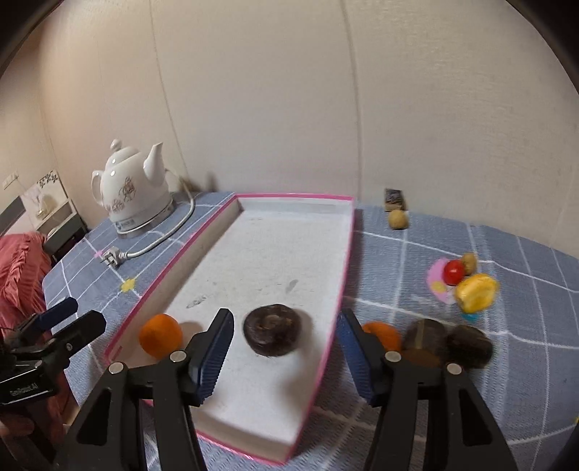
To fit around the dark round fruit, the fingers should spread 46 mm.
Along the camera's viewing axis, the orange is 157 mm out.
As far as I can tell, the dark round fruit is 161 mm from the camera.
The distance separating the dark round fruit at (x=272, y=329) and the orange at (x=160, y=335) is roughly 96 mm.
